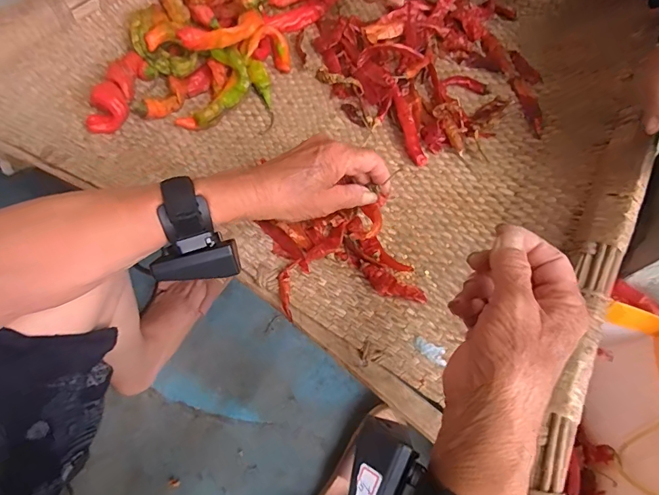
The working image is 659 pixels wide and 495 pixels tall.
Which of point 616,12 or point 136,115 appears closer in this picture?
point 136,115

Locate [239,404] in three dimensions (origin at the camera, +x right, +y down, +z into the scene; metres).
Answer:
(-0.152, 0.267, 0.722)

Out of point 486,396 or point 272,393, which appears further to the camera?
point 272,393

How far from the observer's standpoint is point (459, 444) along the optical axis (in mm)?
226

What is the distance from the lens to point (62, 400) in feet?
1.23

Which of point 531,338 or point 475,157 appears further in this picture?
point 475,157

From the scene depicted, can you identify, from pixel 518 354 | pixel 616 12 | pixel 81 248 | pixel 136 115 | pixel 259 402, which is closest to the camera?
pixel 518 354

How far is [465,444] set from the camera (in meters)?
0.22

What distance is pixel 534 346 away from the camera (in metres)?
0.22

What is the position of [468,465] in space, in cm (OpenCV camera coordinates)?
(7.1, 11.1, 21.6)

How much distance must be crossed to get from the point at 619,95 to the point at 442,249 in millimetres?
264

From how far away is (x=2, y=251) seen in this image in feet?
0.86

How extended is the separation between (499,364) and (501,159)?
13.40 inches

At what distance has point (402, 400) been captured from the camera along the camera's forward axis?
35.7cm

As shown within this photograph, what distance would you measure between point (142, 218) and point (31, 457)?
228 millimetres

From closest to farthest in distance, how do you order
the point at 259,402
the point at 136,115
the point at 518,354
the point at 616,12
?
the point at 518,354 → the point at 136,115 → the point at 616,12 → the point at 259,402

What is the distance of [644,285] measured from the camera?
767 millimetres

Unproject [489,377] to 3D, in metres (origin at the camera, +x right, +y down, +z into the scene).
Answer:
(0.083, 0.068, 0.222)

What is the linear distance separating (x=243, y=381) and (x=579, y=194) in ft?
1.91

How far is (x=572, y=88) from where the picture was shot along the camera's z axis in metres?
0.52

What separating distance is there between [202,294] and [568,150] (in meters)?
0.59

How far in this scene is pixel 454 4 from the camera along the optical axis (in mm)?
576

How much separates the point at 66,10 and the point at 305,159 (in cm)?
32.2
